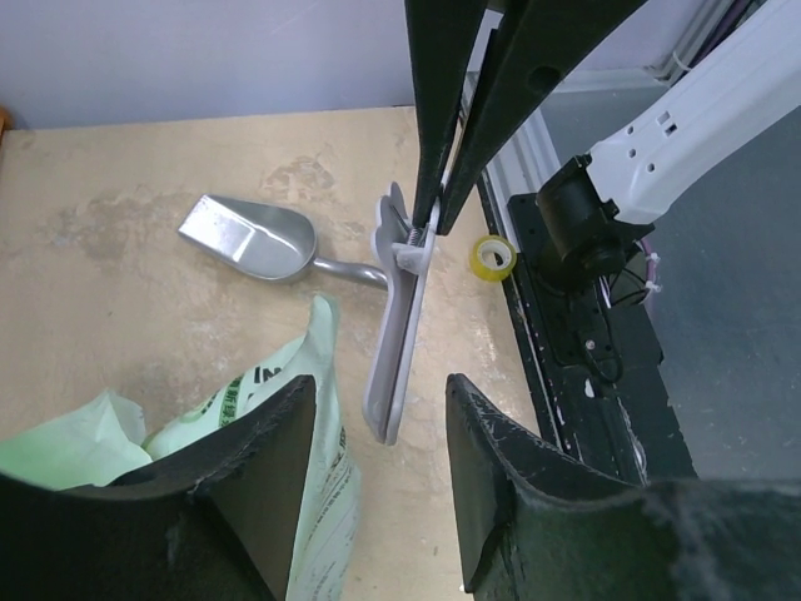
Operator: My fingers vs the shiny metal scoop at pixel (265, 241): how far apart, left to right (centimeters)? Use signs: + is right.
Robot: -13.6
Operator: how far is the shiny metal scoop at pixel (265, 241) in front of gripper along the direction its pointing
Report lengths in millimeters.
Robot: 310
